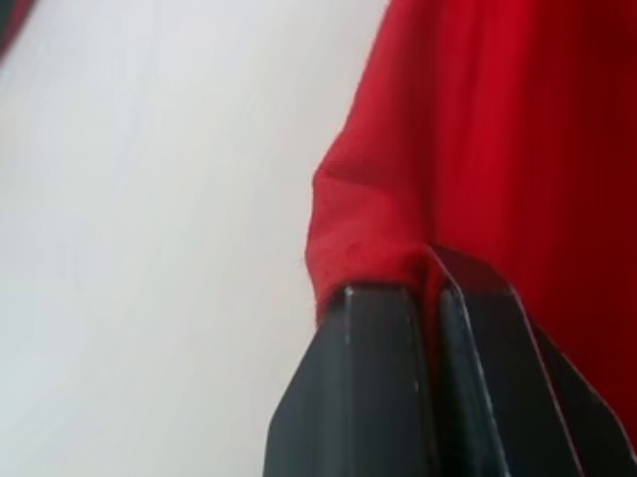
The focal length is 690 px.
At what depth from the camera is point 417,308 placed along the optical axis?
0.08 m

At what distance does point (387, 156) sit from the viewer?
0.373ft

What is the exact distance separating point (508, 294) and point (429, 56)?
0.234 ft

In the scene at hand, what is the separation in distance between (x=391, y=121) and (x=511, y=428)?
7.0 cm

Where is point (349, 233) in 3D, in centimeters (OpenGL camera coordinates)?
(0.4, 0.1, -10.2)

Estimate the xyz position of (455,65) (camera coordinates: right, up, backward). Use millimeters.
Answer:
(27, 34, -133)

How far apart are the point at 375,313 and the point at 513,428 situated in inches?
0.72

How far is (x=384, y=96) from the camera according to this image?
123mm

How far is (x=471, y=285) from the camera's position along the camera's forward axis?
75 millimetres

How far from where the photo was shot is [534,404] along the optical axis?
0.205 feet

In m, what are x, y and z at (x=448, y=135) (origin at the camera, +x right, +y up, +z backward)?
(0.024, 0.019, -0.124)

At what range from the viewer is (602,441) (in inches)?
2.49

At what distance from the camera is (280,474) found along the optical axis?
6.6 centimetres

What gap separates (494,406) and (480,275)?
0.02 m

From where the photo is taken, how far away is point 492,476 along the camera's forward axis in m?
0.06

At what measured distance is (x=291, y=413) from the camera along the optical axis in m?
0.07
